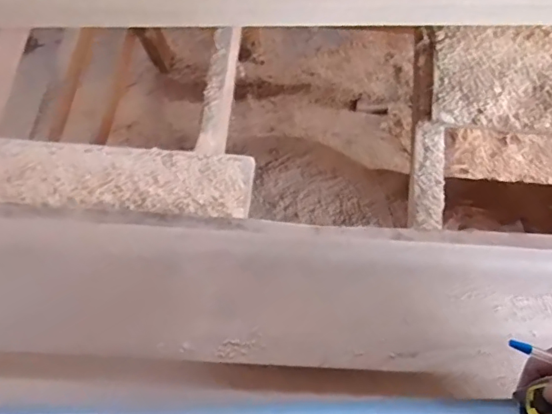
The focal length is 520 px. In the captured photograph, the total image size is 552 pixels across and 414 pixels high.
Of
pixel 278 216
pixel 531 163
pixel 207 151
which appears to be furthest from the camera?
pixel 531 163

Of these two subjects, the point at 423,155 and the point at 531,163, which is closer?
the point at 423,155

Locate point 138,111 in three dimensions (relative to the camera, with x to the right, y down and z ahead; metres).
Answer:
(-0.437, -0.308, 1.803)

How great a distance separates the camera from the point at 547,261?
19.20 inches

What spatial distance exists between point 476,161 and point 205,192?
104.9 centimetres

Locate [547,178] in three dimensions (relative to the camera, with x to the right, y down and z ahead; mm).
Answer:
(802, -87, 1448)

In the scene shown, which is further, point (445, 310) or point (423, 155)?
point (423, 155)

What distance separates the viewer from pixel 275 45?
170.4cm

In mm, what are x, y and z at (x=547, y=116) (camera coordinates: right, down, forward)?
(382, -128, 690)

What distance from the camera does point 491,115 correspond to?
2.272 feet

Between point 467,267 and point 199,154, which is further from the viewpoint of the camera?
point 199,154

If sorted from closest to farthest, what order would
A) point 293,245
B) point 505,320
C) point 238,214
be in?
1. point 505,320
2. point 293,245
3. point 238,214

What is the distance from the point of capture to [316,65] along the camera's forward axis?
1688 millimetres

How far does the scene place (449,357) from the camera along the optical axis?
0.482 m

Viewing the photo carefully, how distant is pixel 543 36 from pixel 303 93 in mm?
931

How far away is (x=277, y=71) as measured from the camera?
1704 millimetres

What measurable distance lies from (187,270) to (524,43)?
0.570 meters

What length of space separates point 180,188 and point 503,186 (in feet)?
2.039

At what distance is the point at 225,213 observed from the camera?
2.170 feet

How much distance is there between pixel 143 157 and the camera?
0.711 m

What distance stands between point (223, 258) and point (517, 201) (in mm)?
659

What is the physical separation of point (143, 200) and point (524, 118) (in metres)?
0.522

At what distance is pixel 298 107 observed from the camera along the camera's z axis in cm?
162.1
